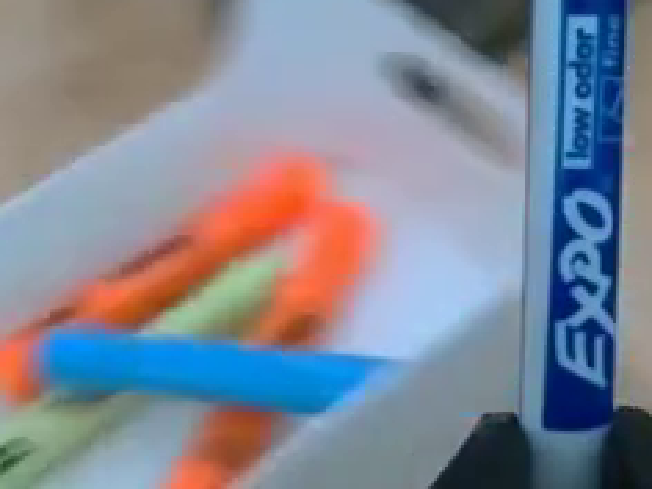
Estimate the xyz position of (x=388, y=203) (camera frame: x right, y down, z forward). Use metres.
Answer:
(0.022, -0.013, 0.298)

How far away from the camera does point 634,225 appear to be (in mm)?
286

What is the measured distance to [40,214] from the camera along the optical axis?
27.2 centimetres

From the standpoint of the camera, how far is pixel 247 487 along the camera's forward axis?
6.57 inches

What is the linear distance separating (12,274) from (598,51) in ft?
0.738

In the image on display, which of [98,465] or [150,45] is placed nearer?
[98,465]

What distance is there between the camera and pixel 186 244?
0.292 m

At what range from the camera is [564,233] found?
87mm

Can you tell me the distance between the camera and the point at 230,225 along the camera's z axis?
29.5 centimetres

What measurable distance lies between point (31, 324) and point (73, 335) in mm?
22

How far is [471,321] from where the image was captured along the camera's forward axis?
18.1 cm

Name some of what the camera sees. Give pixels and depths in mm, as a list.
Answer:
- blue-and-white marker (573, 153): 87 mm

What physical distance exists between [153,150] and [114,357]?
0.063 m

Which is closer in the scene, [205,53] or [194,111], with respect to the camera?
[194,111]

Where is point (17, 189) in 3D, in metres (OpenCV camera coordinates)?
(-0.115, -0.020, 0.364)

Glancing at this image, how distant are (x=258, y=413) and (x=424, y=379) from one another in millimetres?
84

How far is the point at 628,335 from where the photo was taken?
10.25 inches
